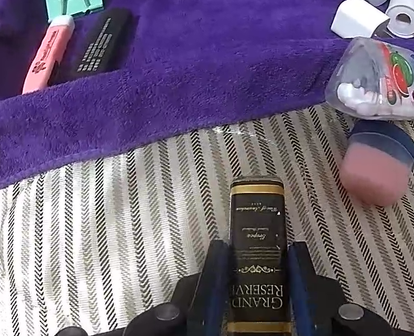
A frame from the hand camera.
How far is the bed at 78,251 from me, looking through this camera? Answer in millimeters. 128 millimeters.
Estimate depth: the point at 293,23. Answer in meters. 0.197 meters.
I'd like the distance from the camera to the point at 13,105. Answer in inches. 4.7 inches.
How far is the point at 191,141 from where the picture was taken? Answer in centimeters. 15.6 centimeters.
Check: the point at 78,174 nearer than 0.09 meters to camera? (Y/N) N.
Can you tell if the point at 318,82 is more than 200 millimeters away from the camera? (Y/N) N.
